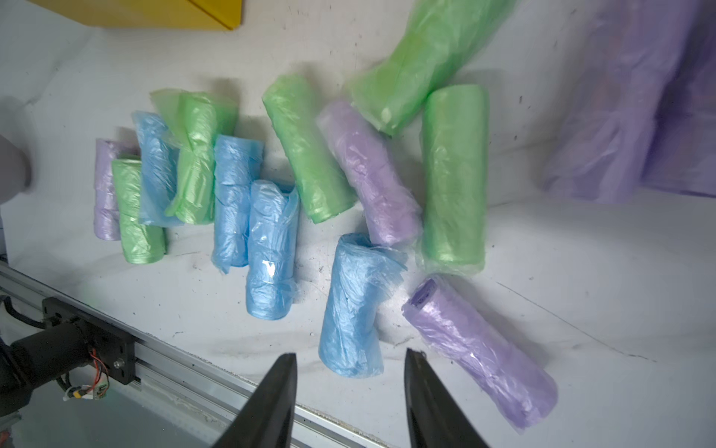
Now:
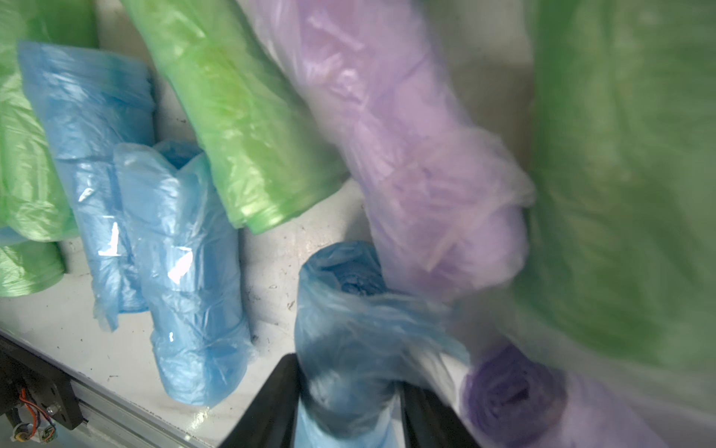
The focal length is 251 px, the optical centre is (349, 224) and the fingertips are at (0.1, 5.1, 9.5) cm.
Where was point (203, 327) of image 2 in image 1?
[279, 271]
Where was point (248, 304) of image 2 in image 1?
[295, 269]
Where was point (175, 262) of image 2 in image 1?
[274, 235]
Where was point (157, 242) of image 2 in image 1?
[267, 225]
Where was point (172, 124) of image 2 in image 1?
[268, 170]
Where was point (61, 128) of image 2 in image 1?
[228, 171]
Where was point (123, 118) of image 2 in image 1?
[252, 167]
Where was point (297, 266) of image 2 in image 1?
[328, 245]
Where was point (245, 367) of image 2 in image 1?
[291, 305]
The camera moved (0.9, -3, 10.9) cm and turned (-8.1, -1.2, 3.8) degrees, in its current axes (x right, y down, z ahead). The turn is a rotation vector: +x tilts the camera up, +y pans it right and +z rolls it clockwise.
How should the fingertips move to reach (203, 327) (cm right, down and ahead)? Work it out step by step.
Match in image 1: (279, 271)
Lens distortion: small
Corrected for the turn = (279, 271) rotated by (8.1, 1.2, -3.8) degrees = (288, 239)
Disparity in y = 239 - 327 = -88 px
Pixels from centre = 239 - 224 = 15 px
Depth = (focal length · move down - pixels from centre · move ahead) / disparity = (251 · (-3) - 15 · 10.9) / (-88) = (-753 - 163.5) / (-88) = -916.5 / (-88) = 10.4 cm
Right of the camera ≈ -6.1 cm
Down from the camera ≈ 4.0 cm
Offset = (right, down, depth) - fingertips = (-6.1, 4.0, 10.4) - (0.1, 5.1, 9.5) = (-6.2, -1.1, 0.9) cm
Is that point where the fingertips would close? no
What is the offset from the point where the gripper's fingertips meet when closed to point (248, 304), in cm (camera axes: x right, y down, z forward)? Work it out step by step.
Match in image 1: (295, 269)
Lens distortion: small
Corrected for the turn = (295, 269) rotated by (8.1, 1.2, -3.8) degrees = (303, 236)
Disparity in y = 236 - 304 = -68 px
Pixels from centre = 236 - 224 = 12 px
Depth = (focal length · move down - pixels from centre · move ahead) / disparity = (251 · (-3) - 12 · 10.9) / (-68) = (-753 - 130.8) / (-68) = -883.8 / (-68) = 13.0 cm
Right of the camera ≈ -5.2 cm
Down from the camera ≈ 3.9 cm
Offset = (right, down, depth) - fingertips = (-5.2, 3.9, 13.0) - (0.1, 5.1, 9.5) = (-5.3, -1.2, 3.5) cm
Is that point where the fingertips would close? no
